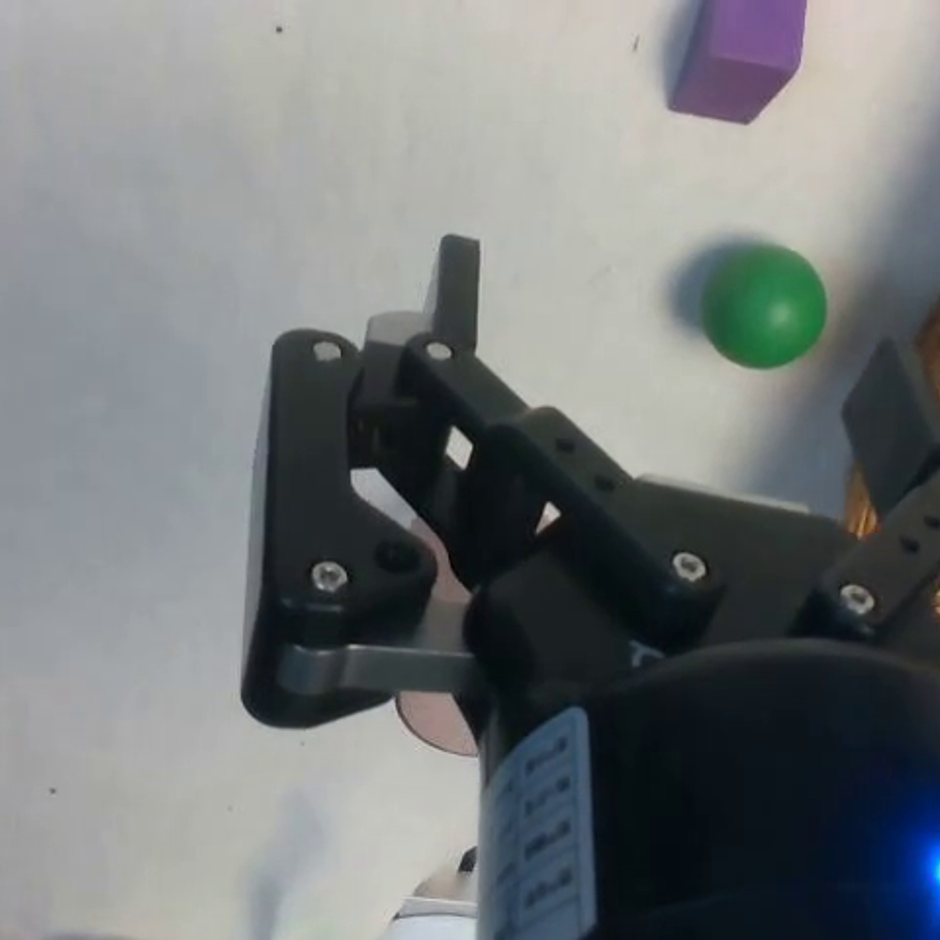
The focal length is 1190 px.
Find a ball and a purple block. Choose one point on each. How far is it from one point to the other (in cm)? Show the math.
Ball: at (764, 304), depth: about 40.9 cm
Purple block: at (743, 57), depth: about 36.4 cm
Difference across the image: about 7.0 cm
Depth difference = 40.9 - 36.4 = 4.5 cm
Distance = sqrt(difference across the image^2 + depth difference^2) = sqrt(7.0^2 + 4.5^2) = 8.3 cm
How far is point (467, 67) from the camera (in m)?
0.393
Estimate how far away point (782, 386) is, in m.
0.475
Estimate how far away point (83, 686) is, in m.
0.566
